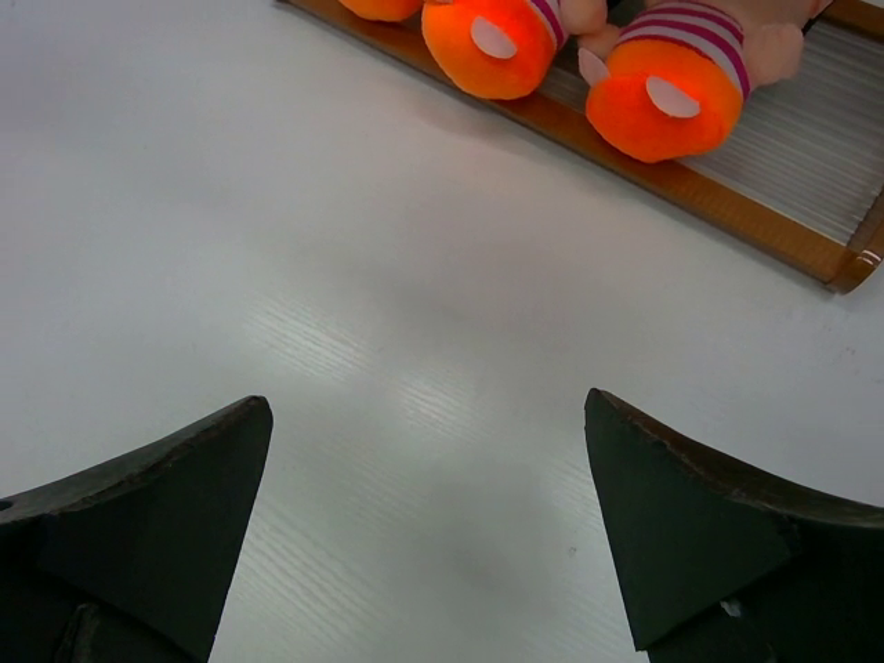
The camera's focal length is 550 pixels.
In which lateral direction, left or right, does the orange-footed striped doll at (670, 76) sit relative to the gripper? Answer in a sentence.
Compared with the jaws, the orange-footed striped doll at (670, 76) is off to the right.
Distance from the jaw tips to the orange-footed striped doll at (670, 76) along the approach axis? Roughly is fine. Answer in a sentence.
The gripper's remaining advance to be level with the orange-footed striped doll at (670, 76) is 8 inches.
